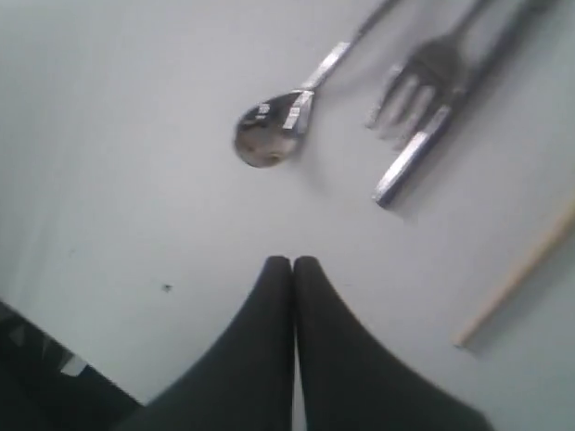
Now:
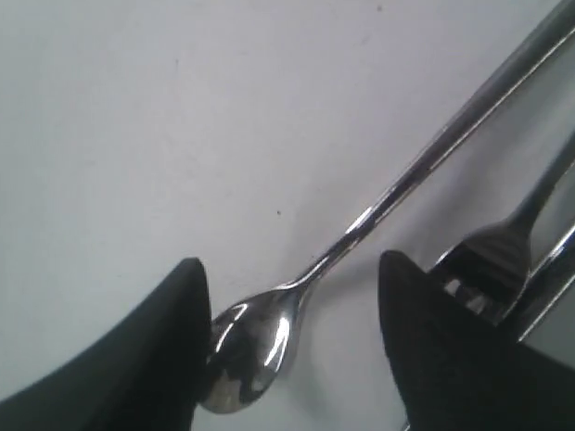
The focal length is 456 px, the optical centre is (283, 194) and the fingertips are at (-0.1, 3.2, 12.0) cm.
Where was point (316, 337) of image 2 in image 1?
[321, 135]
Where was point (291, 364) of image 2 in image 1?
[302, 147]
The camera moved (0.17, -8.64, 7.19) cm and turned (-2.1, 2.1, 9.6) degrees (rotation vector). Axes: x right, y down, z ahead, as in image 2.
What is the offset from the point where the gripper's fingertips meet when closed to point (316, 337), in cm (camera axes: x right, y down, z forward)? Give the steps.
Same point in image 1: (321, 135)
Lens distortion: small
Corrected for the turn = (321, 135) rotated by (2.1, -2.1, -9.6) degrees = (293, 114)
Shift in y = 114 - 337 = -223 px
Pixels from centre = 114 - 194 = -80 px
Depth = (focal length × move down - pixels from centre × move ahead) / shift = (456 × (-8.64) - (-80) × 7.19) / (-223) = (-3939.84 - (-575.2)) / (-223) = -3364.64 / (-223) = 15.1 cm
Right of the camera = (x - centre x) × depth / focal length = (316 - 283) × 15.1 / 456 = 1.1 cm
Down from the camera = (y - centre y) × depth / focal length = (337 - 194) × 15.1 / 456 = 4.7 cm
Offset = (right, down, depth) - fingertips = (1.1, 4.7, 15.1) - (-0.1, 3.2, 12.0) = (1.2, 1.5, 3.1) cm
Would the fingertips close on that exact spot? no
